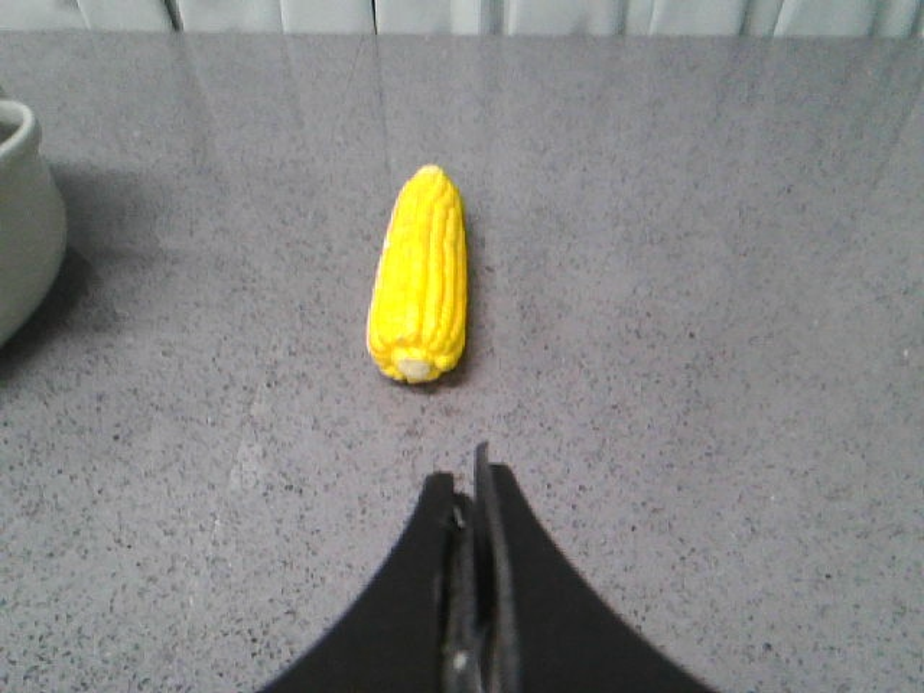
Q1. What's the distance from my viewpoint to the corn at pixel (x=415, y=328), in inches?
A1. Approximately 13.8 inches.

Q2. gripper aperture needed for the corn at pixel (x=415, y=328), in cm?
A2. It's about 4.8 centimeters across.

